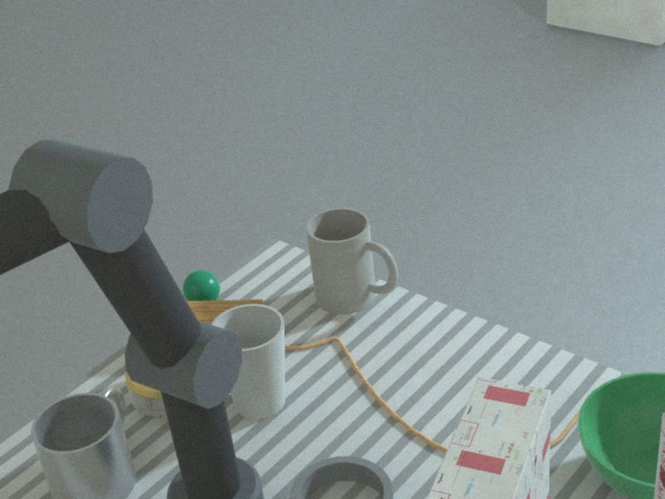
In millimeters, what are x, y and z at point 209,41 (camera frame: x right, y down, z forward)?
(-433, -727, 3735)

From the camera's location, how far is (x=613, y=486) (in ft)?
2.956

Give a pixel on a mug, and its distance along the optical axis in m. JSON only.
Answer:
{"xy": [345, 261], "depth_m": 1.153}

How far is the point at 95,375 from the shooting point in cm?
114.6

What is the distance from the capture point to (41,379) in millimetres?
2279

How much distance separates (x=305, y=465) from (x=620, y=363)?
4.235 ft

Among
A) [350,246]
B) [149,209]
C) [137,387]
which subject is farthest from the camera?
[350,246]

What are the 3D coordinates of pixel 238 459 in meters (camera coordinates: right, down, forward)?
(-0.085, 0.191, 0.971)

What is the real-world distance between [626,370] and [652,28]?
158.2 centimetres

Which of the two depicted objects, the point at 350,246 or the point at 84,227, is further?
the point at 350,246

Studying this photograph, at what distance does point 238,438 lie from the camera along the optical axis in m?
1.044

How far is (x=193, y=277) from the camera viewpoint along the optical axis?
120.9 cm

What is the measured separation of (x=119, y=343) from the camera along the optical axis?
2359mm

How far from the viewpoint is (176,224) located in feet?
9.023

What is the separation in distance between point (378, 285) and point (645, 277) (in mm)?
1352

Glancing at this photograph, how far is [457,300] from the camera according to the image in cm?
236.8

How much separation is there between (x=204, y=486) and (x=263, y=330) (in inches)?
8.00

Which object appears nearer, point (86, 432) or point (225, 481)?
point (225, 481)
